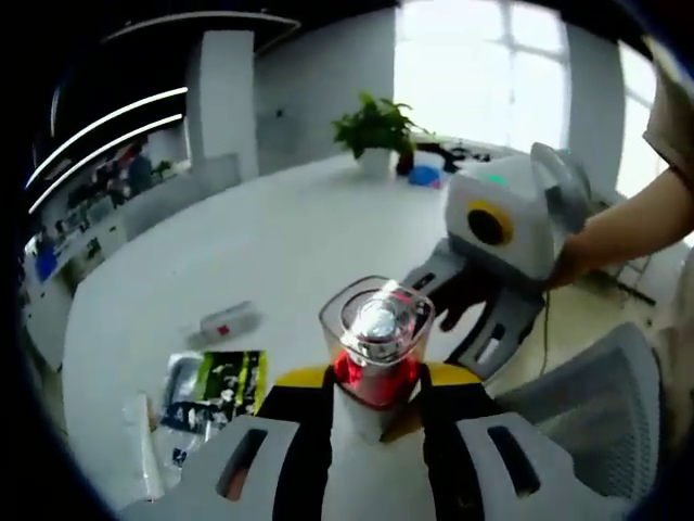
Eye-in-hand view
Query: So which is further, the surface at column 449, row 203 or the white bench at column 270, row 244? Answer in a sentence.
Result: I think the white bench at column 270, row 244.
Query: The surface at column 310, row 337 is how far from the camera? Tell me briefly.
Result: 11 inches from the camera.
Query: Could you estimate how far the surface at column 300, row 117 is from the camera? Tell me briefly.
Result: 91 inches or so.
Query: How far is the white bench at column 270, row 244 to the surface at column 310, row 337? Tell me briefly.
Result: 11 inches
